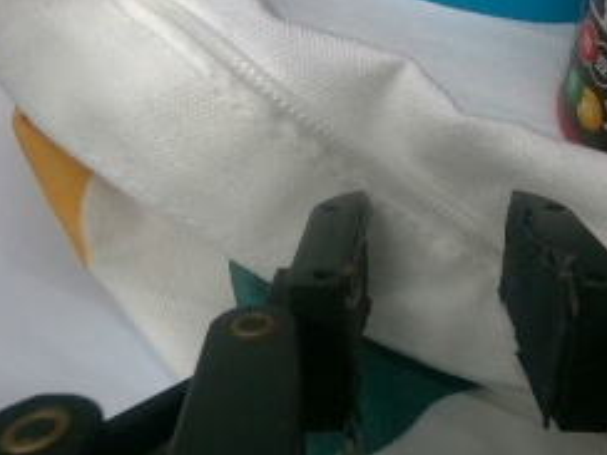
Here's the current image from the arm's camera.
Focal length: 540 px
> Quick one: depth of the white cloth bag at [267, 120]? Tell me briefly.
Along the camera's viewing axis, the white cloth bag at [267, 120] is 88mm out.
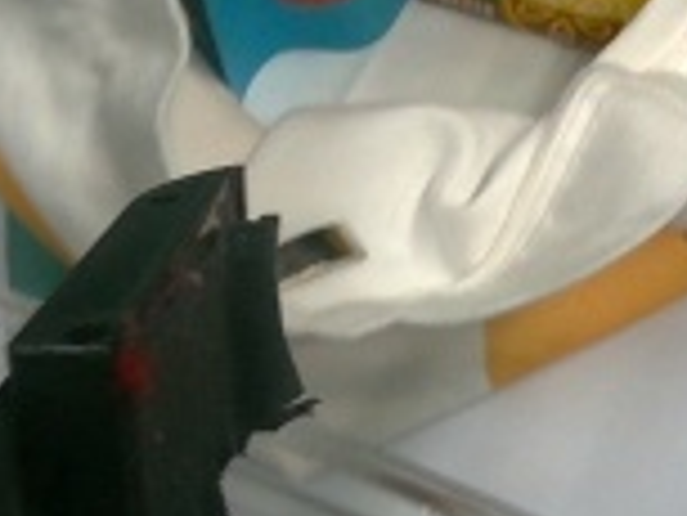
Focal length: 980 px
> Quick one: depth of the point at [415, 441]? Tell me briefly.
Along the camera's viewing axis, the point at [415, 441] is 227mm out.
